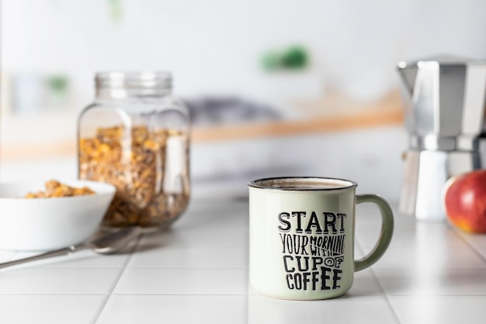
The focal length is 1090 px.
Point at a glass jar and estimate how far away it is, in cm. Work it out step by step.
Location: (137, 148)
Opposite edges: (124, 73), (151, 227)
Size in the image = √((151 - 124)² + (227 - 73)²) = 156 px
Real size ≈ 16.2 cm
Depth = focal length · real size / size in the image = 1090 · 16.2 / 156 = 113.2 cm
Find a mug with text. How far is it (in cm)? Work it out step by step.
Location: (307, 236)
Opposite edges: (250, 253), (391, 211)
Size in the image = √((391 - 250)² + (253 - 211)²) = 147 px
Real size ≈ 11.4 cm
Depth = focal length · real size / size in the image = 1090 · 11.4 / 147 = 84.5 cm
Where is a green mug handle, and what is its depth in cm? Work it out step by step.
Location: (383, 233)
Opposite edges: (373, 263), (381, 197)
Size in the image = √((381 - 373)² + (263 - 197)²) = 66 px
Real size ≈ 5.4 cm
Depth = focal length · real size / size in the image = 1090 · 5.4 / 66 = 89.2 cm
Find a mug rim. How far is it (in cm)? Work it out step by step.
Location: (303, 178)
Opposite edges: (248, 183), (357, 184)
Size in the image = √((357 - 248)² + (184 - 183)²) = 109 px
Real size ≈ 8.7 cm
Depth = focal length · real size / size in the image = 1090 · 8.7 / 109 = 87.0 cm
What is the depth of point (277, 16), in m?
1.296
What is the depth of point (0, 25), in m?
1.298
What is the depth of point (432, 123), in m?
1.159
